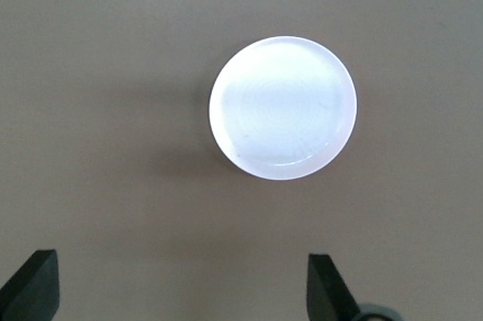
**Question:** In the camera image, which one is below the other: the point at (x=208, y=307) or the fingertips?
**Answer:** the point at (x=208, y=307)

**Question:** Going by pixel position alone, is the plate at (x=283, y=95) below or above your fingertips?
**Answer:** above

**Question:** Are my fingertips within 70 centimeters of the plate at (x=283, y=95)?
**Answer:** yep

